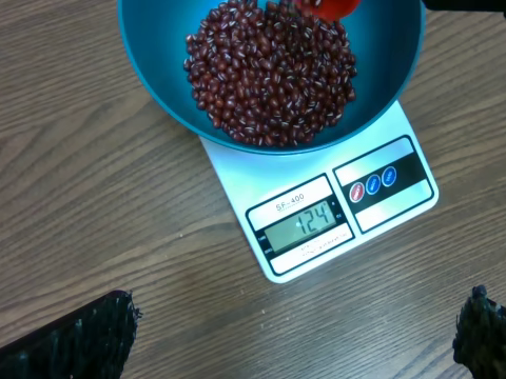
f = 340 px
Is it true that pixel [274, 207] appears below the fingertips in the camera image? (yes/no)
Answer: No.
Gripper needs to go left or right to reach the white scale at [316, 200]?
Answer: right
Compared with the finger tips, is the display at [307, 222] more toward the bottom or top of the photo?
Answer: Top.
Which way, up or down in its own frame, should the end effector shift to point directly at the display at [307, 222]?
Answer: down
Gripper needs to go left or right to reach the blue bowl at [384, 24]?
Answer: right
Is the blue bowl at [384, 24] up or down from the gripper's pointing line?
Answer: up
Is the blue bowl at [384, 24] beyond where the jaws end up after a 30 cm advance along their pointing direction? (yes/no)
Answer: No.
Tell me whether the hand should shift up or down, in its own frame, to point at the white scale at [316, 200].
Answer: down
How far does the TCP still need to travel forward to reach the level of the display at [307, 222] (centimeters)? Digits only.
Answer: 15.2
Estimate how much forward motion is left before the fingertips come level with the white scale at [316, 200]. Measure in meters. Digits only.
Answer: 0.160
